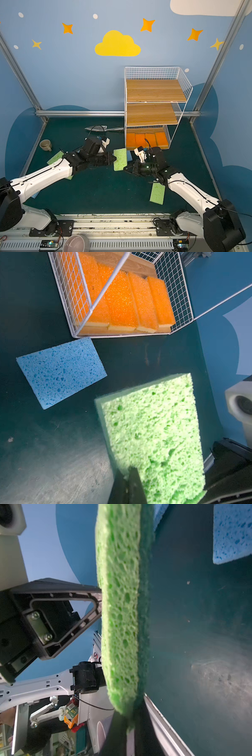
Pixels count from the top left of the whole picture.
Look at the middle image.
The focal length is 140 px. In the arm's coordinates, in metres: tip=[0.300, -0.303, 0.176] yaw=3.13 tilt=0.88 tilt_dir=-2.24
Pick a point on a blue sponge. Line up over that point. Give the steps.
Blue sponge: at (60, 371)
Spot straight below the gripper: (63, 440)
Gap right in the picture ≈ -0.015 m
Gap up in the picture ≈ 0.098 m
Picture right, in the arm's axes = (cos(yaw), sin(yaw)) = (cos(3.13), sin(3.13)) = (-1.000, 0.012)
Picture up, in the arm's axes = (-sin(yaw), cos(yaw)) = (-0.012, -1.000)
Move = gap right × picture right + gap up × picture up = -0.015 × (-1.000, 0.012) + 0.098 × (-0.012, -1.000) = (0.014, -0.098) m
Goal = tip + move = (0.300, -0.303) + (0.014, -0.098) = (0.314, -0.401) m
Distance to move = √(0.014² + (-0.098)²) = 0.099 m
Lined up before moving (within 0.02 m)? 0.099 ≥ 0.02, so no
